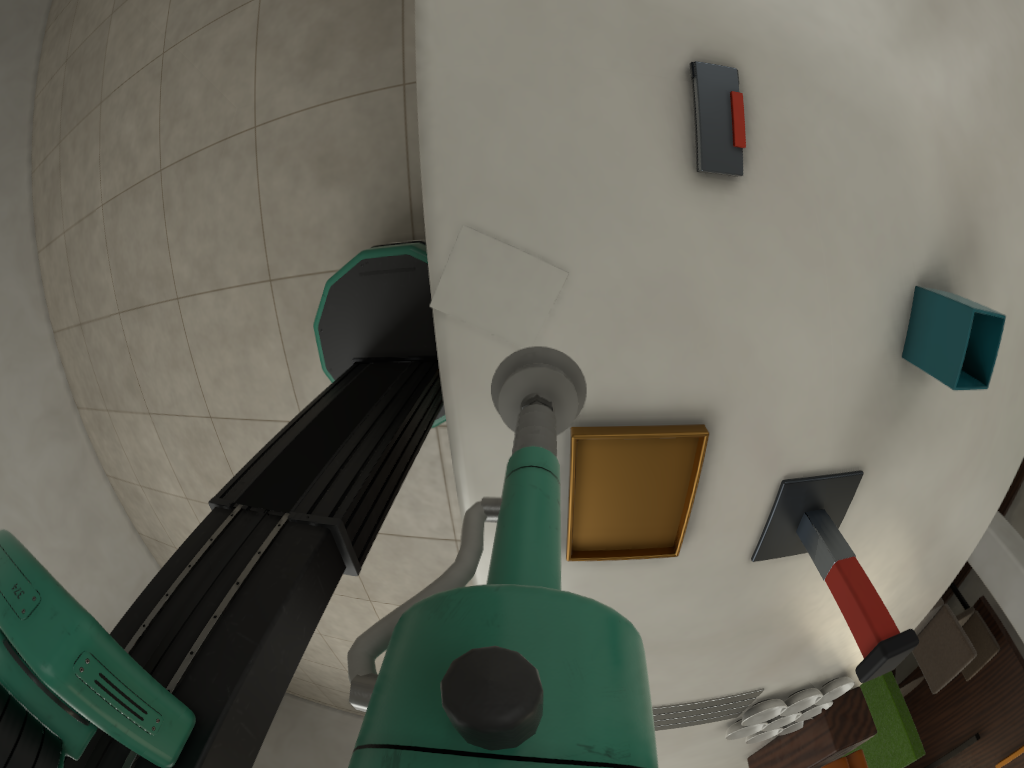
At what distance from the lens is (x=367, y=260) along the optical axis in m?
1.012

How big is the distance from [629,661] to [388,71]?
1459 mm

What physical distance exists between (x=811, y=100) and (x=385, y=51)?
127.9 centimetres

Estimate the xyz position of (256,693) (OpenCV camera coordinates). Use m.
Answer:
(-0.279, 0.338, 0.292)

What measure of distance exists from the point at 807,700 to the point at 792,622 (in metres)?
0.563

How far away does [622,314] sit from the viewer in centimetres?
34.7

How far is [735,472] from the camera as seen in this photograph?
40.3 cm

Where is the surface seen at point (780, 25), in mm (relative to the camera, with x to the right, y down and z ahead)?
(248, -331, 212)

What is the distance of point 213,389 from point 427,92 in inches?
72.60

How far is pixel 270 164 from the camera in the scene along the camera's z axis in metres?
1.132

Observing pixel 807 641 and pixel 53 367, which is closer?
pixel 807 641

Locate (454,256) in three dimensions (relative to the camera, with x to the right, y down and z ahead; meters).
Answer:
(-0.050, -0.110, 0.338)

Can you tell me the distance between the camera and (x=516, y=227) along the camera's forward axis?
32.5cm

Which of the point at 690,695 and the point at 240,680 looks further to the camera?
the point at 690,695

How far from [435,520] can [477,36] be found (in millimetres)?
1719

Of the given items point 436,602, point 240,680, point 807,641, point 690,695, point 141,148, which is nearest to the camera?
point 436,602

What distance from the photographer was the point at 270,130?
3.537ft

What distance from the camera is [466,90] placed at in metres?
0.278

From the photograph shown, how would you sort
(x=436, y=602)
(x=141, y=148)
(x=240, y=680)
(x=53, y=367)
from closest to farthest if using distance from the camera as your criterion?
1. (x=436, y=602)
2. (x=240, y=680)
3. (x=141, y=148)
4. (x=53, y=367)

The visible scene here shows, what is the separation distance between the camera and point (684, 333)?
1.141ft

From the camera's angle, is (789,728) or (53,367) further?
(53,367)

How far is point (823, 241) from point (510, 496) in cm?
38.8

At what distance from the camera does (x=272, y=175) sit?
1.149 metres
